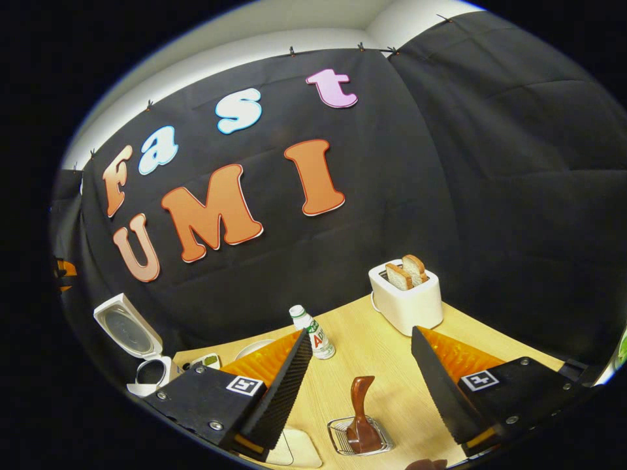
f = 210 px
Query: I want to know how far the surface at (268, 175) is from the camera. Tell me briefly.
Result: 27.2 in or so.
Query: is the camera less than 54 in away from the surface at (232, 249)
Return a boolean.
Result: true
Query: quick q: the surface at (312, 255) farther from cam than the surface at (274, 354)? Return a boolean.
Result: true
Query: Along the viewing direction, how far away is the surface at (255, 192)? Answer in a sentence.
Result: Its depth is about 27.3 in.
